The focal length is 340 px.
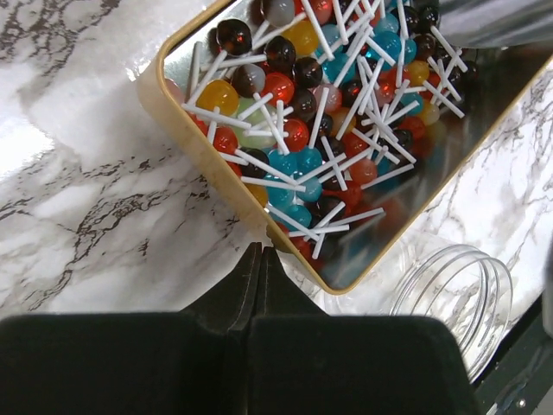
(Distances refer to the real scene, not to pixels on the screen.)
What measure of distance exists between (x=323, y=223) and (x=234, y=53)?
8.8 cm

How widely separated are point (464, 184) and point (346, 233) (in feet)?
0.429

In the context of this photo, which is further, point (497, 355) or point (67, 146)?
point (497, 355)

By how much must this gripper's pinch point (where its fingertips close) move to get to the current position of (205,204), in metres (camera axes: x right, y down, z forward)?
(-0.028, -0.022, 0.009)

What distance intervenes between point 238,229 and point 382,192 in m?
0.078

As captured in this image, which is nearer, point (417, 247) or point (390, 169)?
point (390, 169)

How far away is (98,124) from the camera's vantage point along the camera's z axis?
131 mm

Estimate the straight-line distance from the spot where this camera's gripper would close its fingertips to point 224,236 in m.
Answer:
0.027

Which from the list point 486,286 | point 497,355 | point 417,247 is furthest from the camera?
point 497,355

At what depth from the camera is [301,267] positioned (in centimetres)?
14.3

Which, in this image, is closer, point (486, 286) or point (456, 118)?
point (456, 118)

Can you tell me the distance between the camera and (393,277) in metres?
0.232

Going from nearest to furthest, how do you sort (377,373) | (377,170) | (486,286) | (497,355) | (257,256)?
1. (377,373)
2. (257,256)
3. (377,170)
4. (486,286)
5. (497,355)

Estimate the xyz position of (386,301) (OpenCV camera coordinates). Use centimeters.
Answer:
(7.5, 6.2, 23.4)

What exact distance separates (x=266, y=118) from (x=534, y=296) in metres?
0.352

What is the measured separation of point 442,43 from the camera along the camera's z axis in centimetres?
18.2

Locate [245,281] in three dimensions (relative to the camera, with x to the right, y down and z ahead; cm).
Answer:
(-1.0, 2.1, 10.0)

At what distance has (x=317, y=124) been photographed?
0.163 meters

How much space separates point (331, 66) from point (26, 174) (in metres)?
0.138

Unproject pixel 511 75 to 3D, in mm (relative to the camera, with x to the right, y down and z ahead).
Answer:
(128, -74, 183)

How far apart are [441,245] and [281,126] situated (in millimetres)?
166

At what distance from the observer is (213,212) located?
16.1 centimetres

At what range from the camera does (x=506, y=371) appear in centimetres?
34.9

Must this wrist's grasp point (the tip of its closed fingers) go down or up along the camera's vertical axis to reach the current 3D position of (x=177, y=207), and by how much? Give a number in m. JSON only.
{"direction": "up", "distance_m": 0.021}

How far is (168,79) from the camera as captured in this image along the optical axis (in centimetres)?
13.6

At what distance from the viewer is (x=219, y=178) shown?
13.6 cm

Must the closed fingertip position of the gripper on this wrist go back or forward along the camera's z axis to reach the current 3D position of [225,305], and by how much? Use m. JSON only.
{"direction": "back", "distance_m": 0.066}
